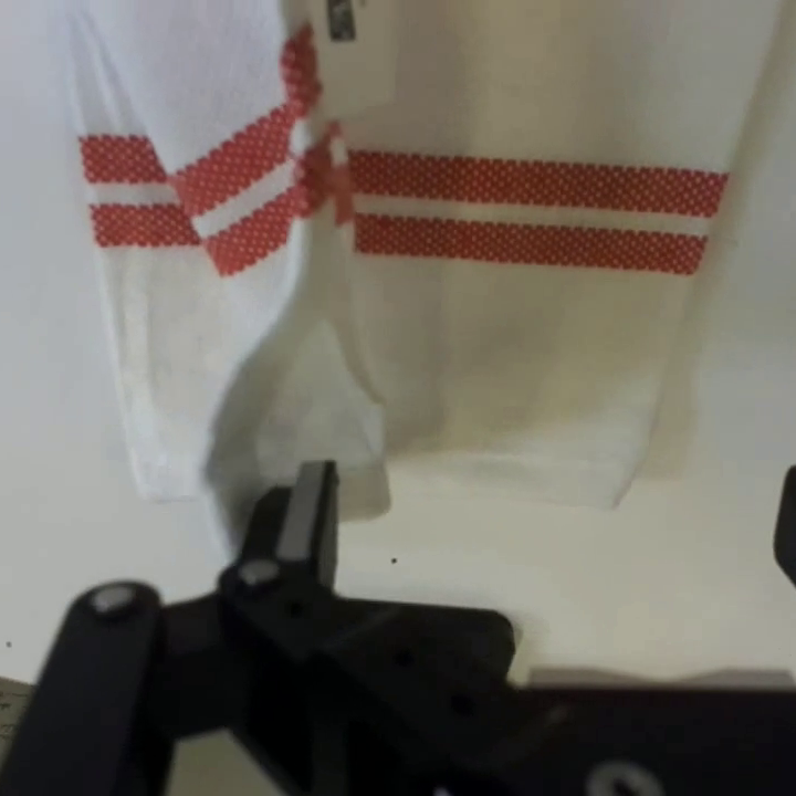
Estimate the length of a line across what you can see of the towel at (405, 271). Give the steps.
Actual size ≈ 14.1 cm
Edge pixels: (102, 271), (699, 271)
Size in the image = 699 − 102 = 597 px
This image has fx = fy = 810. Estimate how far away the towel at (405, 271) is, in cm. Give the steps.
Distance from the camera = focal length × actual size / size in the image = 810 × 14.1 / 597 = 19.1 cm
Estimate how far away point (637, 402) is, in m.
0.22
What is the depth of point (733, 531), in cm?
25.1
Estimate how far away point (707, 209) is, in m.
0.19
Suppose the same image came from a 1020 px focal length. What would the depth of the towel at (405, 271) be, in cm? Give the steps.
Distance from the camera = focal length × actual size / size in the image = 1020 × 14.1 / 597 = 24.1 cm
